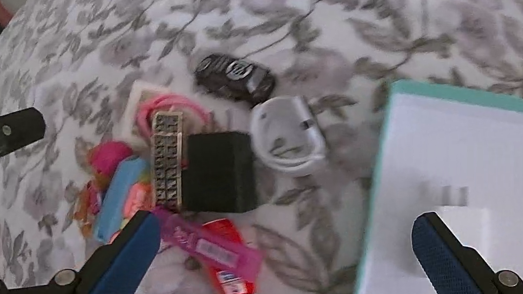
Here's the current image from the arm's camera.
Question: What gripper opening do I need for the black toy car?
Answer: roughly 1.4 inches

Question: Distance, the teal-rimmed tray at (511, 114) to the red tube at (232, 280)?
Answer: About 8.9 inches.

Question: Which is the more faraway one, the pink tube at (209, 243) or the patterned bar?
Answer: The patterned bar is more distant.

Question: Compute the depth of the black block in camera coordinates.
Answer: Its depth is about 7.2 inches.

